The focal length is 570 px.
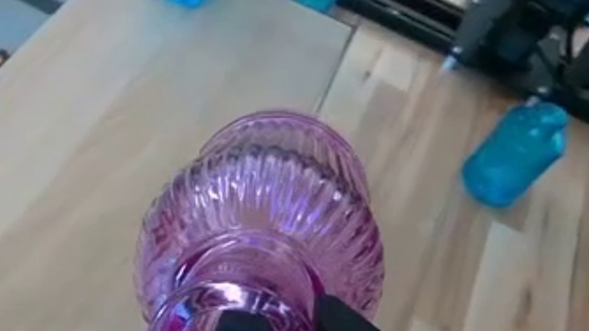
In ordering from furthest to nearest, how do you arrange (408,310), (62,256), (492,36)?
(492,36), (408,310), (62,256)

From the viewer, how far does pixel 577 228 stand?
2.028 feet

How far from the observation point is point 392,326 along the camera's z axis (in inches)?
19.53

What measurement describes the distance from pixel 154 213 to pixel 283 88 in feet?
0.99

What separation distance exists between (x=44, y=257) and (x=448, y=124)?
0.48 meters

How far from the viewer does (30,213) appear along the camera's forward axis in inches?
12.45

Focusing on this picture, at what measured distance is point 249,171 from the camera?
12.6cm

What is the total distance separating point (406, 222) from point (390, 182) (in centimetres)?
4.8

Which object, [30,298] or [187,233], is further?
[30,298]

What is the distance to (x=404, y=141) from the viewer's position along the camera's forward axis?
628 mm

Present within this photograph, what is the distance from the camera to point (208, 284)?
0.335 feet

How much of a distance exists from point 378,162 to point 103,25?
0.31 meters

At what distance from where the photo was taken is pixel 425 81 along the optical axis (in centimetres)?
69.4

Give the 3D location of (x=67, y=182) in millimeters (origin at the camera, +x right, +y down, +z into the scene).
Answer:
(-137, 10, 335)

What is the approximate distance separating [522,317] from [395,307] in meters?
0.12

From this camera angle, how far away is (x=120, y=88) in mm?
385

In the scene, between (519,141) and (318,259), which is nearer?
(318,259)

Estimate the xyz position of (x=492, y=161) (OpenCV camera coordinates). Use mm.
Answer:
(192, -3, 580)

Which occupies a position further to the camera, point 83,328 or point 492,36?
point 492,36

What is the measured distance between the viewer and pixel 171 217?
0.12m

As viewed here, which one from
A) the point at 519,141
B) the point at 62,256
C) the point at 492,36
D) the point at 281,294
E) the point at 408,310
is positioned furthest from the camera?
the point at 492,36

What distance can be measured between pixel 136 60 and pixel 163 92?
0.03 metres

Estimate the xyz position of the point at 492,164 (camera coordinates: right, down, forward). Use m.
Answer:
(0.193, 0.001, 0.581)
